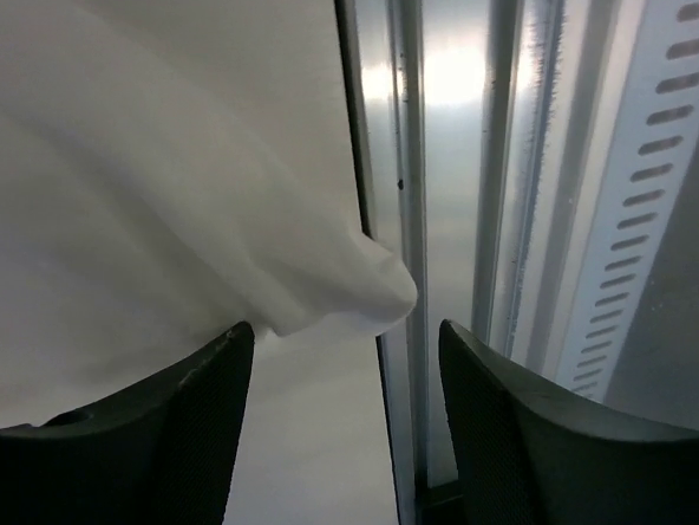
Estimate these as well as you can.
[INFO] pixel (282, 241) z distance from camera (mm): 143
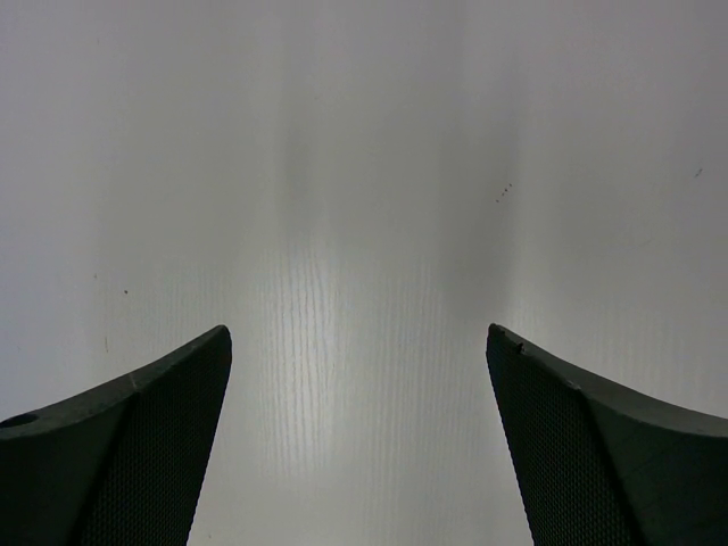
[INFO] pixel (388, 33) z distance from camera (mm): 286
